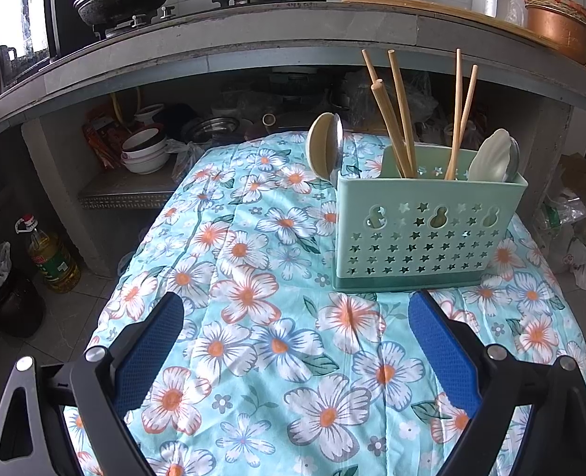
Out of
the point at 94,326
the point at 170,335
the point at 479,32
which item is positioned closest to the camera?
the point at 170,335

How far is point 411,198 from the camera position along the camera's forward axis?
221 mm

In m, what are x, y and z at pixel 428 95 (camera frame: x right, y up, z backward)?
(0.317, 0.327, -0.559)

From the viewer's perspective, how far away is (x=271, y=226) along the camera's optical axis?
1.185 feet

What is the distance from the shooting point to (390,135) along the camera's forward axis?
17.4 centimetres

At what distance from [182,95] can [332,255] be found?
3.260ft

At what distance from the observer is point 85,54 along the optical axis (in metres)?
0.386

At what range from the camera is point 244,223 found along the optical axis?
37.0cm

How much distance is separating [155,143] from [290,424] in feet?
2.562

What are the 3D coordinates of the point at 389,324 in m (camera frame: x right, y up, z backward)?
(0.094, -0.086, -0.264)

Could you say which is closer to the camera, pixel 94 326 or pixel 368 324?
pixel 368 324

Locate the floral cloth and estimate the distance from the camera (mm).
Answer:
[277, 363], 241 mm

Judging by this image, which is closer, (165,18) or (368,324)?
(368,324)

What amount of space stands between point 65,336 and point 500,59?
1.434m

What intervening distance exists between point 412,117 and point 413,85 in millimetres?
80

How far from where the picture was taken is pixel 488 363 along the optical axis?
2.52 inches

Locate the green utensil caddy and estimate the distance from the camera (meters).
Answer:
[425, 227], 0.242 meters

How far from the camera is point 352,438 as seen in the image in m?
0.188

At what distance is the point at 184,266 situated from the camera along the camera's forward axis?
31.1 cm
